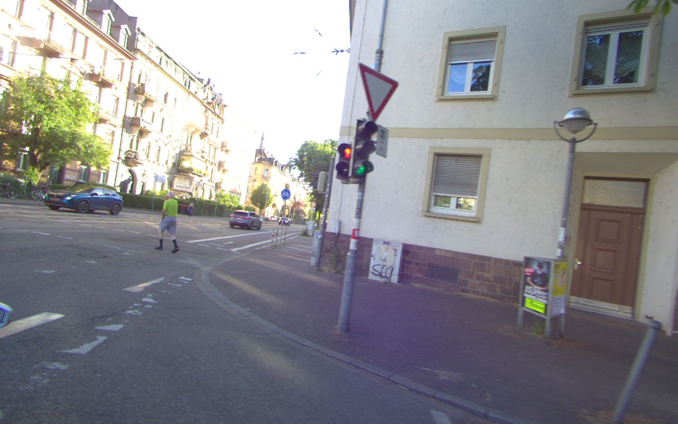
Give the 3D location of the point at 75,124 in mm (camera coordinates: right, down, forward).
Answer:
(-19577, -6876, 25743)

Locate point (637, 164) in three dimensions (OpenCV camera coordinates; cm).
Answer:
(638, -118, 748)

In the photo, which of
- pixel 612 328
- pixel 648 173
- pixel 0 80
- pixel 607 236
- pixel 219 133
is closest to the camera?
pixel 612 328

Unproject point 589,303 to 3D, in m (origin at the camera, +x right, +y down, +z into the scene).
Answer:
(5.80, 1.83, 8.12)

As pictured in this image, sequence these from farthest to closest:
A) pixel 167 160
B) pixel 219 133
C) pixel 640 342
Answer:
pixel 219 133 > pixel 167 160 > pixel 640 342

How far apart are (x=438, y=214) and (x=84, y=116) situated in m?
29.1

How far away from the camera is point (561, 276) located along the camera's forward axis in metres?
5.65

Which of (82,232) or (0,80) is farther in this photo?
(0,80)

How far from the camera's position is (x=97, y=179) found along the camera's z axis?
3572 cm

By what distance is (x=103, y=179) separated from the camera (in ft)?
122

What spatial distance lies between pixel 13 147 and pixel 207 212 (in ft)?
83.8

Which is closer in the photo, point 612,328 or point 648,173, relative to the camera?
point 612,328

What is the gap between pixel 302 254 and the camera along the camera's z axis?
579 inches

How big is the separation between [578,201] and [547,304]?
3.92 m

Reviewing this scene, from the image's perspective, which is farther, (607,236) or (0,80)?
(0,80)

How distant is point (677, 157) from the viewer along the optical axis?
7.03 m

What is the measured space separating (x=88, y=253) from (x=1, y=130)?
87.3ft

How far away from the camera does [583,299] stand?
8160 millimetres

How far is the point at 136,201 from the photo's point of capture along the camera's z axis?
33619 mm

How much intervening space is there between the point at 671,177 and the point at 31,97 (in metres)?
33.1

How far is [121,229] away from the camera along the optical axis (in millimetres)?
15211

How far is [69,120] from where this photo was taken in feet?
83.0

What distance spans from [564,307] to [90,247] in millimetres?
10962
